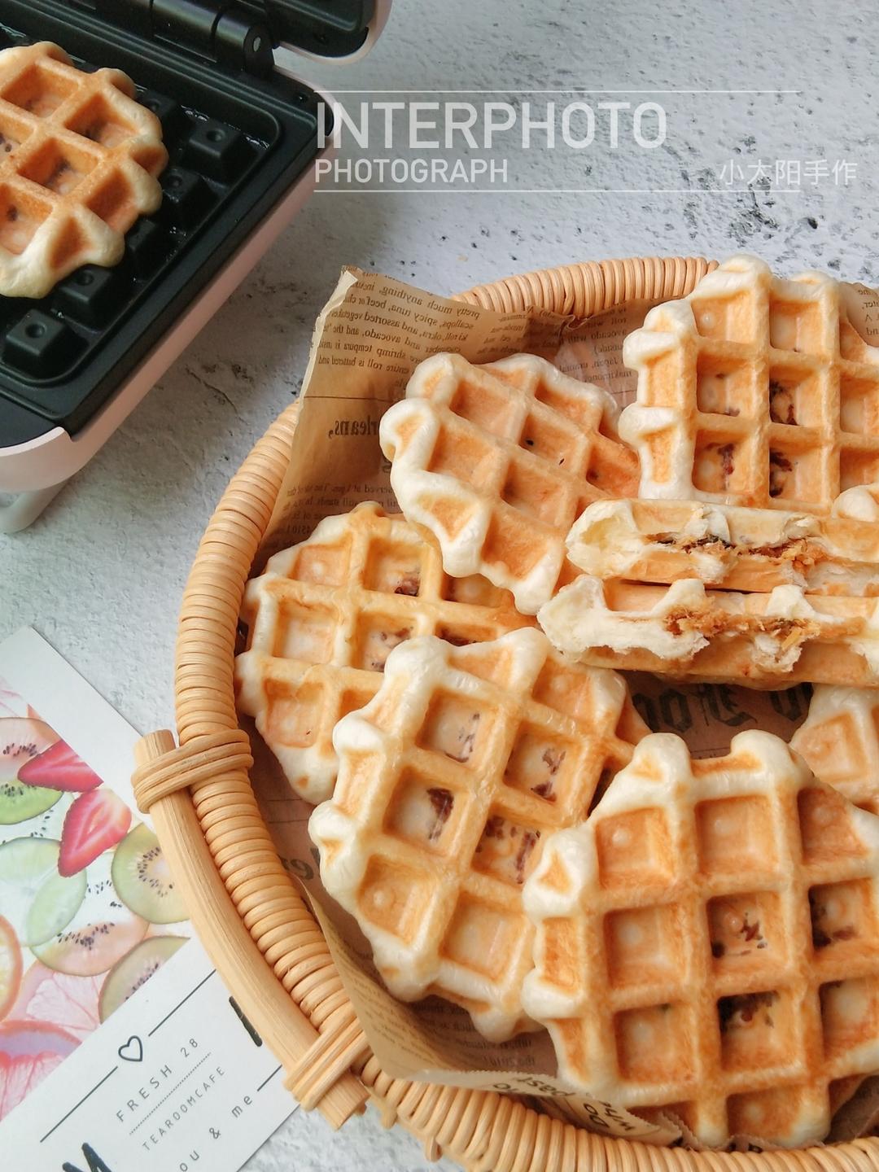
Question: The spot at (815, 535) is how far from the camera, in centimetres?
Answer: The z-distance from the camera to the spot at (815, 535) is 39.7 cm.

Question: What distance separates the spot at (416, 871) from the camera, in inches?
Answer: Measured from the camera, the spot at (416, 871) is 15.1 in away.

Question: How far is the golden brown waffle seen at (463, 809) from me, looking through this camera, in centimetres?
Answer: The golden brown waffle seen at (463, 809) lies at roughly 38.9 cm from the camera.

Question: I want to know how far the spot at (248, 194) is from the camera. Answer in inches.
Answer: In this image, the depth of the spot at (248, 194) is roughly 18.8 in.

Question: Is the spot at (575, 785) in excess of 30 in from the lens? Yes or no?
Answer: no

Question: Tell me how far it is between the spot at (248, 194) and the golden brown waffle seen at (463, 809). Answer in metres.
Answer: The spot at (248, 194) and the golden brown waffle seen at (463, 809) are 0.199 m apart.

